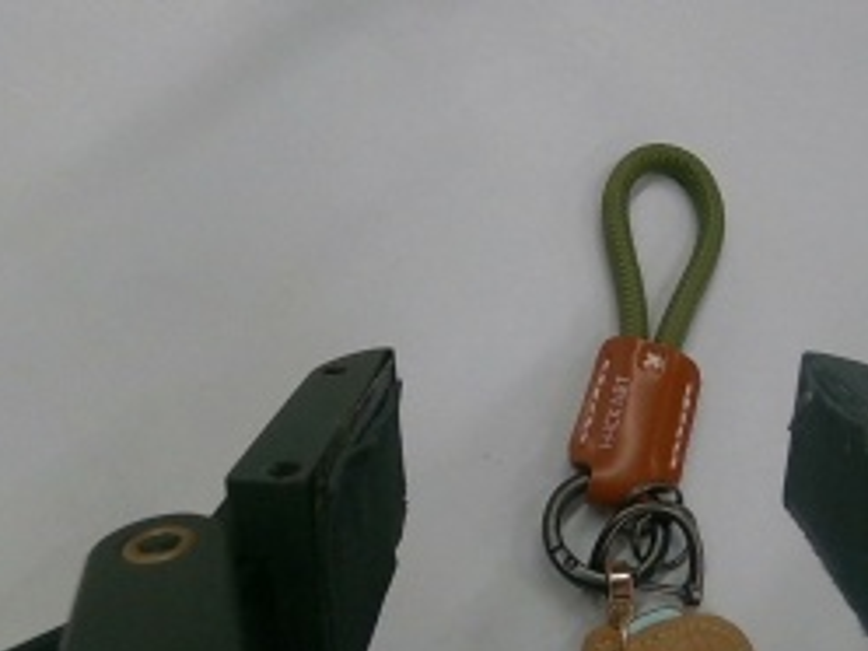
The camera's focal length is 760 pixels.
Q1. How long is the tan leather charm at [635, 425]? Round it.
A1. About 4 cm

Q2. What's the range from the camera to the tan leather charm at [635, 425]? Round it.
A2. About 17 cm

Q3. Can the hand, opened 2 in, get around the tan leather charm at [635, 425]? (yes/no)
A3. Yes

